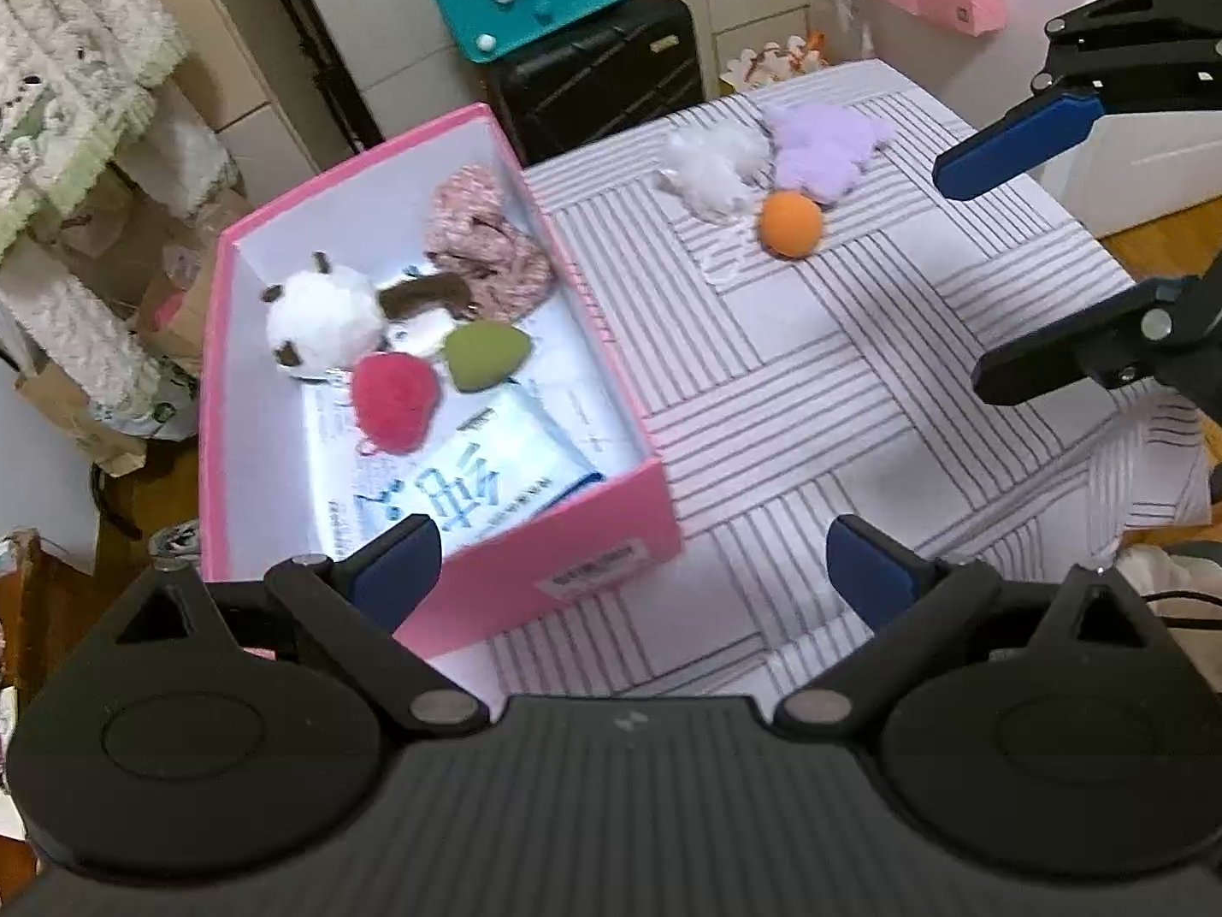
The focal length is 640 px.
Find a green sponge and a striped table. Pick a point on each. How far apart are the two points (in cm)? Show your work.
Green sponge: at (484, 355), depth ≈ 37.0 cm
Striped table: at (877, 376), depth ≈ 34.8 cm
Gap across the image ≈ 22.8 cm
Depth gap = 37.0 − 34.8 = 2.2 cm
Distance = √(gap across the image² + depth gap²) = √(22.8² + 2.2²) = 22.9 cm
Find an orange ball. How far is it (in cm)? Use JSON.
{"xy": [789, 227], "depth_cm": 38.6}
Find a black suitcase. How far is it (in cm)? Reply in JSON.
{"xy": [604, 68], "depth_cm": 93.3}
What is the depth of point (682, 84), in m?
1.021
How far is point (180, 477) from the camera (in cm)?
124.7
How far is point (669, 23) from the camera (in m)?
0.923
